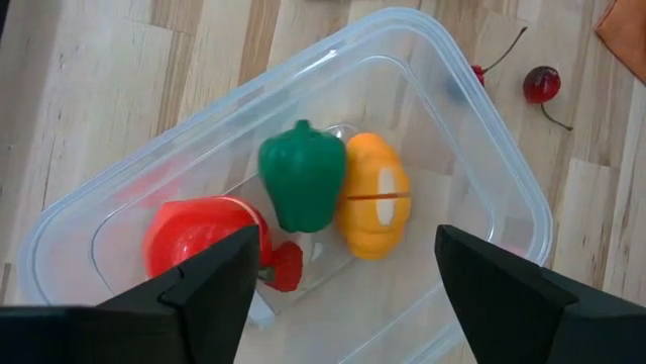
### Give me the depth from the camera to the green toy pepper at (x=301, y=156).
6.1 inches

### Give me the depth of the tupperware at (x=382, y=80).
8.3 inches

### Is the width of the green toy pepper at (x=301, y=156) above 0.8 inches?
yes

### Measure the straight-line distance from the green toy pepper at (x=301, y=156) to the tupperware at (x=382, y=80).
3.6 inches

